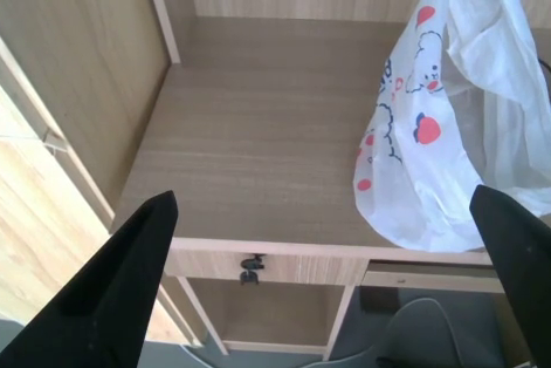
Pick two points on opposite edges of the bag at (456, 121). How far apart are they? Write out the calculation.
Physical size: about 24.2 cm
Endpoints: (358, 152), (547, 93)
Apparent size = sqrt((547 - 358)^2 + (152 - 93)^2) = 198 px
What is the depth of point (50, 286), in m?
0.747
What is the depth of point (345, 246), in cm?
45.3
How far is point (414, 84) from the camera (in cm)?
38.1
